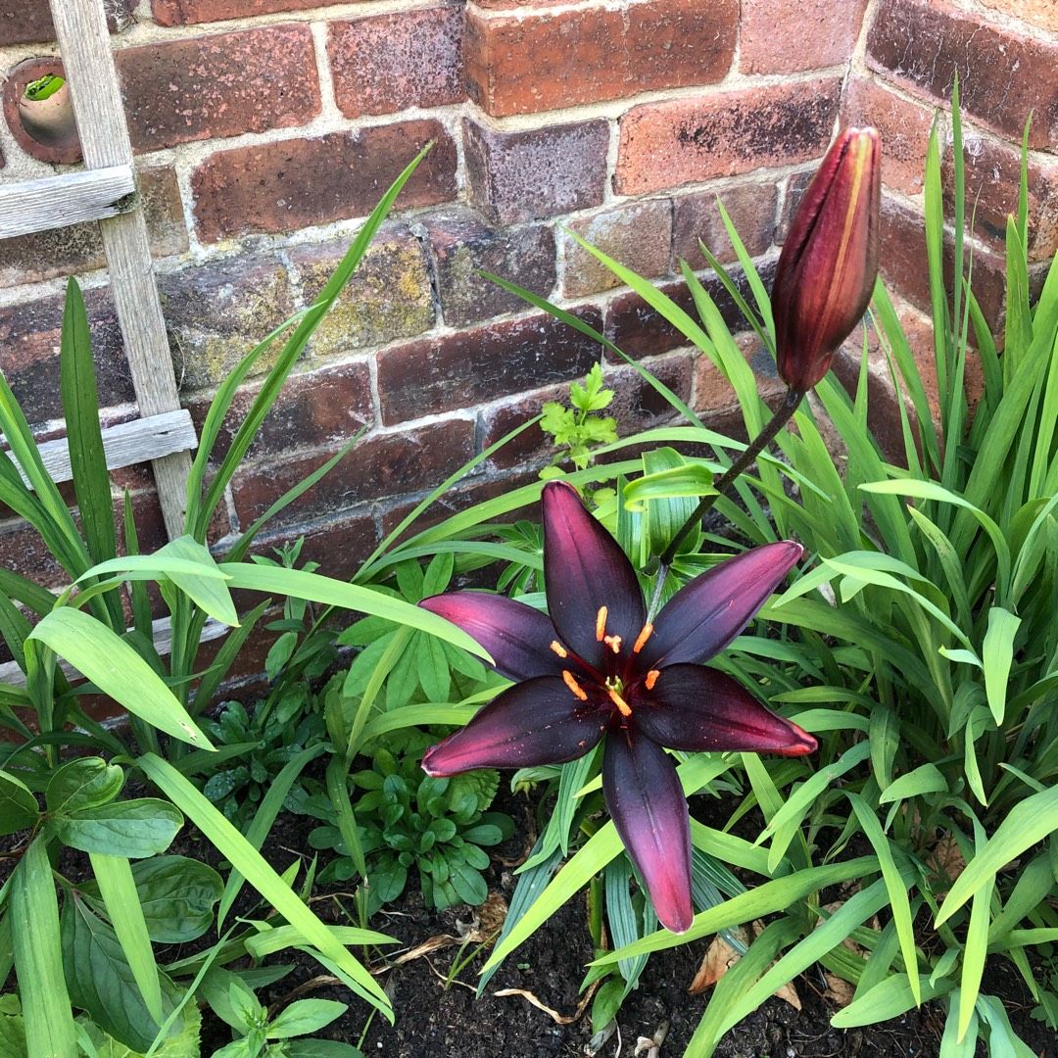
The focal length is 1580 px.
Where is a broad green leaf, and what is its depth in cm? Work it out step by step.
Pixel: (261, 874)
Edge pixels: (144, 755), (392, 1016)
Apparent size = √((392 − 144)² + (1016 − 755)²) = 360 px
Physical size ≈ 16.9 cm
Distance = focal length × physical size / apparent size = 1580 × 16.9 / 360 = 74.2 cm
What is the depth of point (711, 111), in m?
1.04
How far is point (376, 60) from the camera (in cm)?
96.7
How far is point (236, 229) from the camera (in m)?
0.98
